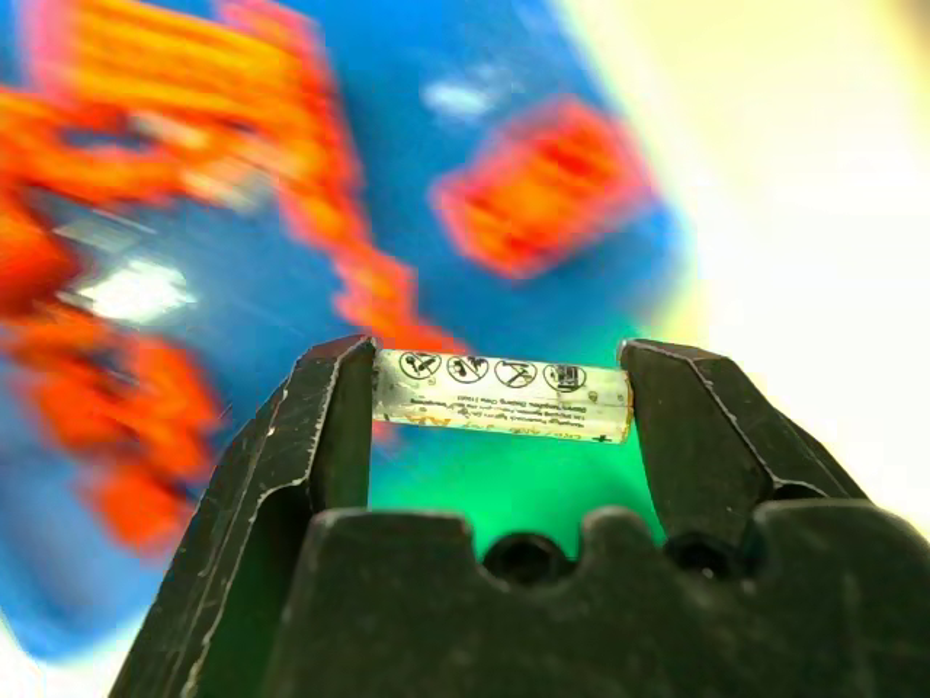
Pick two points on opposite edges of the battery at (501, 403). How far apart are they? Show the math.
Real size ≈ 1.3 cm
Endpoints: (499, 432), (506, 358)
Apparent size = sqrt((506 - 499)^2 + (432 - 358)^2) = 74 px
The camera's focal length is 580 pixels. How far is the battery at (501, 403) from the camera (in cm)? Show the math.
Distance = focal length * real size / apparent size = 580 * 1.3 / 74 = 10.2 cm
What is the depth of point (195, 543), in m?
0.06
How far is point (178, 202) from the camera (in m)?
0.20
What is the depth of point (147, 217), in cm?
19.6
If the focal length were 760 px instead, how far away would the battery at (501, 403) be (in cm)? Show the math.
Distance = focal length * real size / apparent size = 760 * 1.3 / 74 = 13.4 cm
